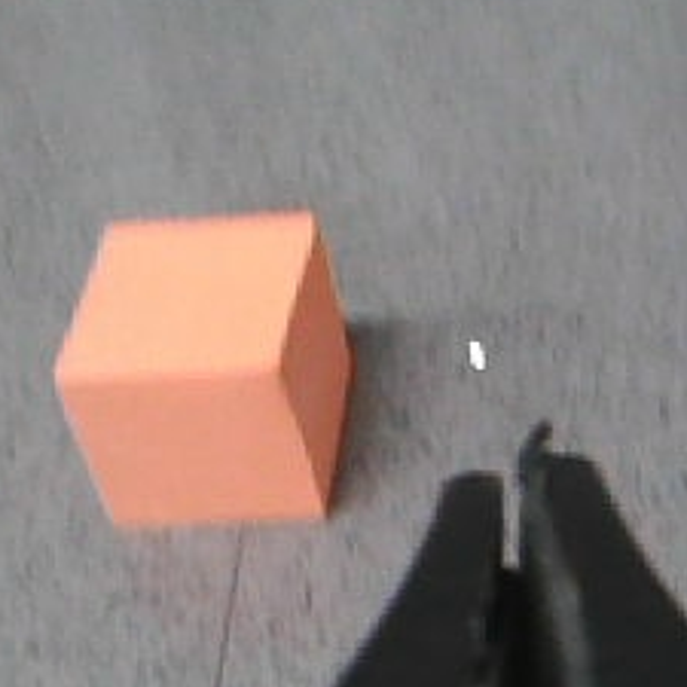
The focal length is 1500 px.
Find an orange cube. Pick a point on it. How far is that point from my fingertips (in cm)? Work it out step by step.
Where the fingertips would meet: at (532, 578), depth ≈ 11.7 cm
Orange cube: at (203, 367), depth ≈ 38.2 cm
Ahead = object depth - fingertip depth = 38.2 - 11.7 = 26.5 cm
Right of the fingertips ≈ -7.7 cm
Down from the fingertips ≈ 1.9 cm
Straight-line distance = sqrt(ahead^2 + right^2 + down^2) = sqrt(26.5^2 + (-7.7)^2 + 1.9^2) = 27.7 cm
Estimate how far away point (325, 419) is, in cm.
42.1
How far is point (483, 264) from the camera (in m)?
0.492
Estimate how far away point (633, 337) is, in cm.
45.9
